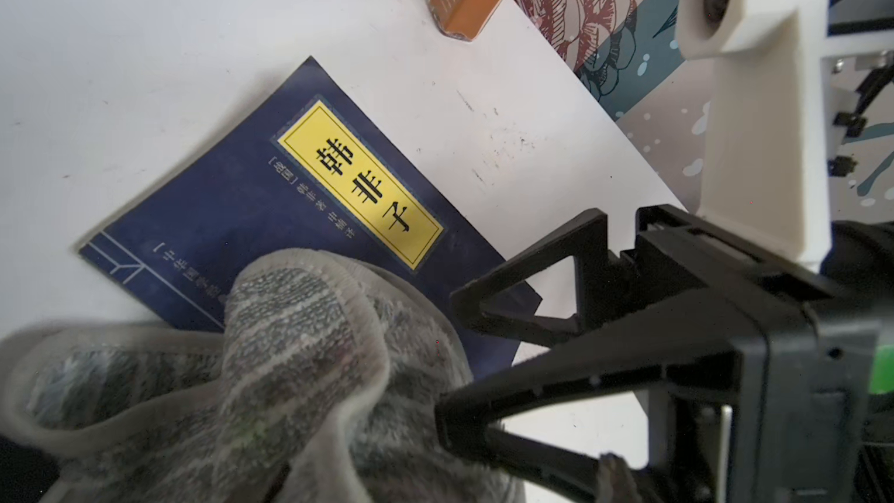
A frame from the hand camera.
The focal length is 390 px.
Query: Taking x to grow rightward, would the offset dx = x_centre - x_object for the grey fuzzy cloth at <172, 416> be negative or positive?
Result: positive
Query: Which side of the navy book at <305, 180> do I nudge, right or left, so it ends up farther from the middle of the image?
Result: right
